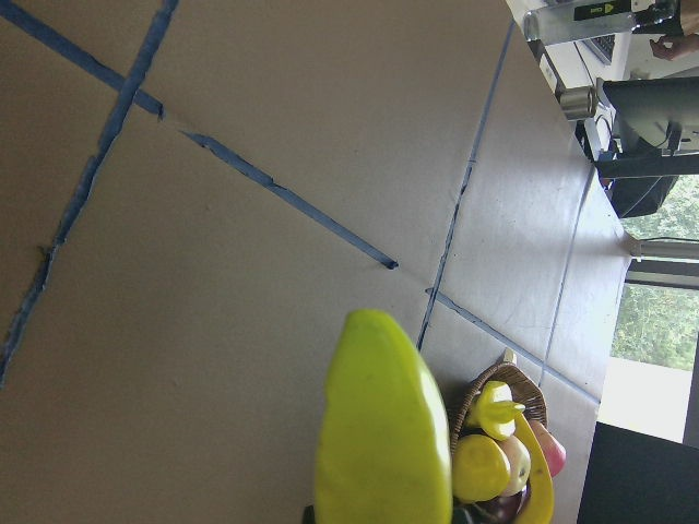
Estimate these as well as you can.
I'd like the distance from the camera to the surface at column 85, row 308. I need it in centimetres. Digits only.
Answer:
30.6
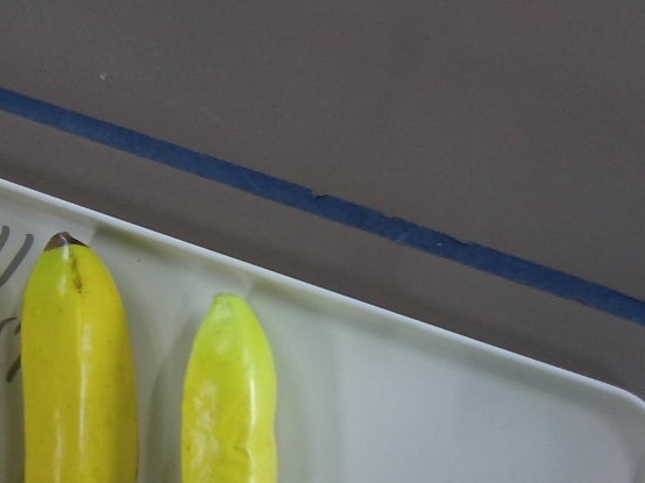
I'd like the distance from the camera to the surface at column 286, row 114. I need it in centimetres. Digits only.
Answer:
23.6
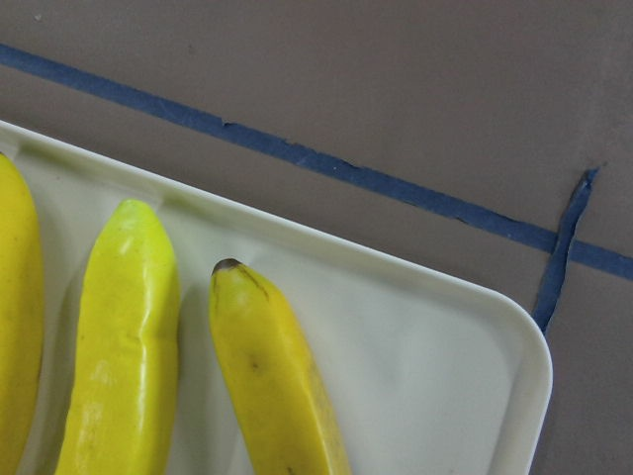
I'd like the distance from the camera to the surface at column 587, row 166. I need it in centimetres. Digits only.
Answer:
21.0
